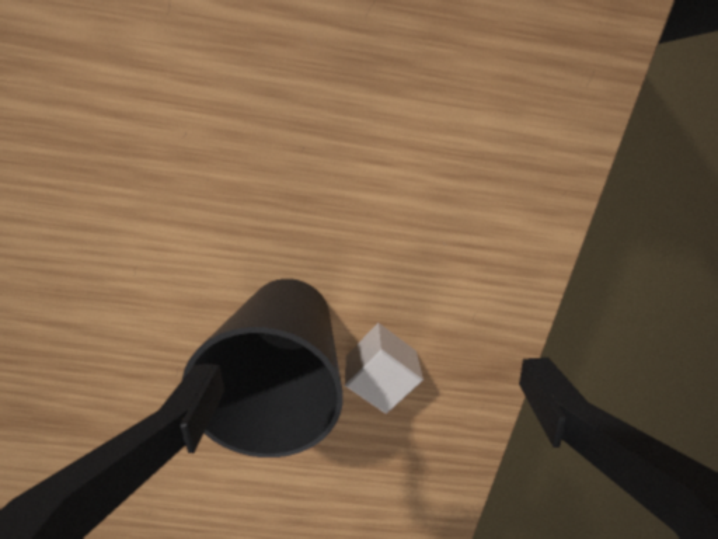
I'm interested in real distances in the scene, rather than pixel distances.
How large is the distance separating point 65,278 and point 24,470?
0.19 metres

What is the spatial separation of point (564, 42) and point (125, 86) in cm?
24.8

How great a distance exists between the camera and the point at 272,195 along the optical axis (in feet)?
0.82

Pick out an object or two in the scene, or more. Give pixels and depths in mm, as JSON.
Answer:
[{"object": "block", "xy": [382, 368], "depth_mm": 255}, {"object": "cup", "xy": [275, 372], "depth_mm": 266}]

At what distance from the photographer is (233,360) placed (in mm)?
248

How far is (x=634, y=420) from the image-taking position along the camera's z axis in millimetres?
1124

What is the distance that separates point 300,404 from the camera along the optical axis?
0.788 ft

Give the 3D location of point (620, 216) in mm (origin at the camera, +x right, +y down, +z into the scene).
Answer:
(597, -120, 906)

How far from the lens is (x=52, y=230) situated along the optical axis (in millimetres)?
258

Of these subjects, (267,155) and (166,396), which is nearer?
(267,155)

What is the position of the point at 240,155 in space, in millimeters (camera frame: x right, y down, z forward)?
(-72, -69, 241)

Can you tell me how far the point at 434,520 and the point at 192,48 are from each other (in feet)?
1.34

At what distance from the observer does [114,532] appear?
0.36m

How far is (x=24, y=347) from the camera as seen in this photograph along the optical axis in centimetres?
29.0

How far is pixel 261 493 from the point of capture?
13.65 inches

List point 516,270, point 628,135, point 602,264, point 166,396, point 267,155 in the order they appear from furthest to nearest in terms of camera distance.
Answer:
1. point 602,264
2. point 628,135
3. point 166,396
4. point 516,270
5. point 267,155

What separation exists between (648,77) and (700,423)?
38.10 inches

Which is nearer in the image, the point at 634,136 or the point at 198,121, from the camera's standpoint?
the point at 198,121
